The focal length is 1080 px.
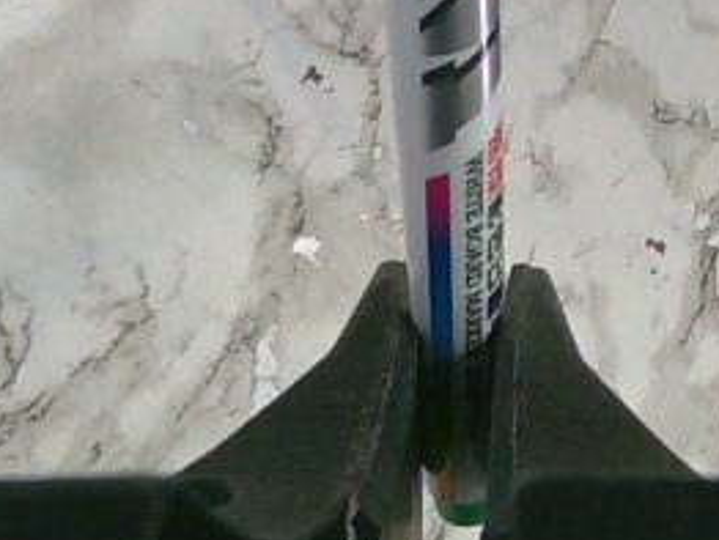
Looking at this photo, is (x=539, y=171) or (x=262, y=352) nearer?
(x=262, y=352)

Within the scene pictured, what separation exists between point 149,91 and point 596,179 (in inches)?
5.90

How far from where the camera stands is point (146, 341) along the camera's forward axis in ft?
0.880

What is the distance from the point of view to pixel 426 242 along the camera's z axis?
10.6 centimetres

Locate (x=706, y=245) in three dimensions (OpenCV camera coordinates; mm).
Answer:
(123, -8, 372)

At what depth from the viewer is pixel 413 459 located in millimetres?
93

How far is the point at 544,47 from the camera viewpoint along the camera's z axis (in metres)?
0.338

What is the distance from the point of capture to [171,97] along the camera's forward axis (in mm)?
274

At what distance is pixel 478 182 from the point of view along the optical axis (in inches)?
3.94

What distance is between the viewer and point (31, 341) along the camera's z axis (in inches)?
10.06

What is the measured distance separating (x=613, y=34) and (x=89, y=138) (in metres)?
0.181

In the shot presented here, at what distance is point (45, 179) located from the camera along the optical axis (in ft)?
0.847

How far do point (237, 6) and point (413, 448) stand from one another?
213 mm

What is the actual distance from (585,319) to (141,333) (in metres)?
0.142

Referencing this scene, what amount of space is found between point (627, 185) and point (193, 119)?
0.152 meters

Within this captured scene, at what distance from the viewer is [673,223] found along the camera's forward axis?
0.364m

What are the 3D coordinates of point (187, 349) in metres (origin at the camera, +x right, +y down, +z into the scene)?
(-0.041, 0.019, 0.273)

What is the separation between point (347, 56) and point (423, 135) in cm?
21.0

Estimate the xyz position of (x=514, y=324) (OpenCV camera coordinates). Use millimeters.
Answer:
(17, 6, 117)
